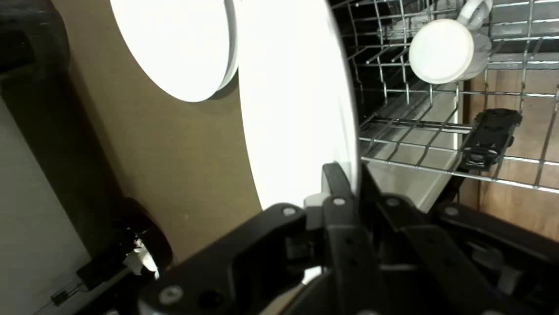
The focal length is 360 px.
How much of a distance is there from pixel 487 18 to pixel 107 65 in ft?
1.996

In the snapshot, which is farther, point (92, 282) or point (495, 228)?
point (92, 282)

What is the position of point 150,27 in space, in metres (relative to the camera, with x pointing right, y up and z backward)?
(-0.146, 0.148, -0.406)

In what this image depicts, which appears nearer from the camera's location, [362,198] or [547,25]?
[362,198]

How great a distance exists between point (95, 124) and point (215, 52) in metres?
0.523

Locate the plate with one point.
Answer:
(296,86)

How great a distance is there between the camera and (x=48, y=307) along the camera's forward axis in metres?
0.870

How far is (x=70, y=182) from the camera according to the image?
0.841 meters

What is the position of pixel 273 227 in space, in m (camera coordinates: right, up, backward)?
(-0.002, -0.022, -0.112)

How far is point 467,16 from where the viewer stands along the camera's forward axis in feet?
1.461

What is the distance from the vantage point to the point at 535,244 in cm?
10.2

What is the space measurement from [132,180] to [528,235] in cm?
78.4

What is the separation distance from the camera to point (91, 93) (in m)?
0.702

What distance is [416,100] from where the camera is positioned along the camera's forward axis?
0.636 m

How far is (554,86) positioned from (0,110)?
1.325 metres

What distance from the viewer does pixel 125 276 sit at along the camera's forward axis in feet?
3.328

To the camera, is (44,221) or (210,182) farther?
(44,221)

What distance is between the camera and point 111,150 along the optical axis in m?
0.780
